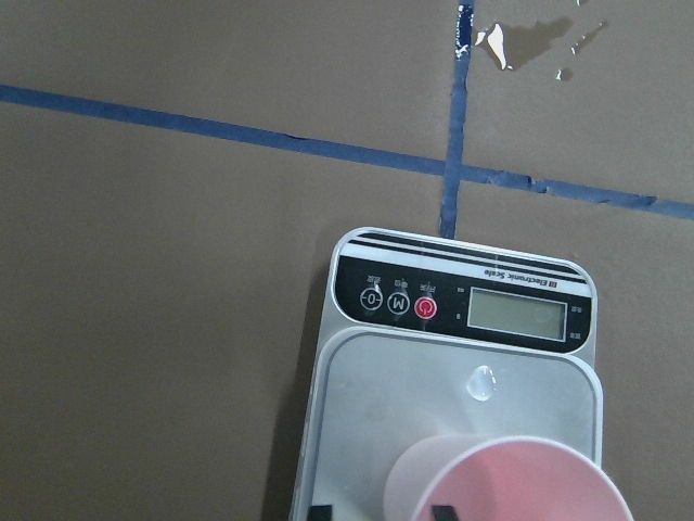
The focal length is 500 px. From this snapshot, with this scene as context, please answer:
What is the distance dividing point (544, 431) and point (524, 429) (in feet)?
0.037

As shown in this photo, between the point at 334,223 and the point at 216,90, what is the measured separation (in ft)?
0.347

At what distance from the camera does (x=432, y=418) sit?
0.840ft

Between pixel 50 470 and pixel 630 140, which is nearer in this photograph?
pixel 50 470

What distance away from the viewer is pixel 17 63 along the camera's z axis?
288mm

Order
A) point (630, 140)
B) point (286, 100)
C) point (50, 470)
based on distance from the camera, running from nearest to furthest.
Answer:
point (50, 470) < point (286, 100) < point (630, 140)

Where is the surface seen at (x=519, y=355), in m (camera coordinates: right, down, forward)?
(0.091, 0.049, 0.267)

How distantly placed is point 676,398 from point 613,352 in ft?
0.153

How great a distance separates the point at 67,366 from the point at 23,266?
59 millimetres

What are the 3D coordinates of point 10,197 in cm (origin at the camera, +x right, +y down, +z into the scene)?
(-18.4, -3.6, 27.4)

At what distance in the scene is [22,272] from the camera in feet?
0.877

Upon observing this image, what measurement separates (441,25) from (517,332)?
20.0 centimetres

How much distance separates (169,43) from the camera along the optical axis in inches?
11.83

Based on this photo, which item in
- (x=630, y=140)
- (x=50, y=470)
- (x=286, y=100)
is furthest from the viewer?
(x=630, y=140)

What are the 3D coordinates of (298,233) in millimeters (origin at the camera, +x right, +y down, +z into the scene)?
(-28, -17, 288)

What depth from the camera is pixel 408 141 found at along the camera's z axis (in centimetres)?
30.7

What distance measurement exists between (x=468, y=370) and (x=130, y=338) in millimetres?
179

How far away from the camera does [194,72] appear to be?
0.299 metres

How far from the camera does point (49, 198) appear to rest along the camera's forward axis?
276mm

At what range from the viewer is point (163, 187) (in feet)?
0.933

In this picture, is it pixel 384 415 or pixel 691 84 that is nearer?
pixel 384 415

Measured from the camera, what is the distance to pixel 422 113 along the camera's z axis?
31.2cm

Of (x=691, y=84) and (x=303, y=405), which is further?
(x=691, y=84)
